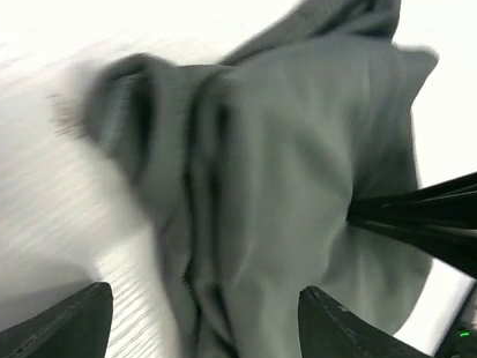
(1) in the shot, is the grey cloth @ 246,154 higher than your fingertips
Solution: Yes.
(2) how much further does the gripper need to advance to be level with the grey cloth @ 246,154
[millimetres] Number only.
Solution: 35
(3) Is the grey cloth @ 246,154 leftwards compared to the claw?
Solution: No.
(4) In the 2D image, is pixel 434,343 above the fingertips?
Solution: No.
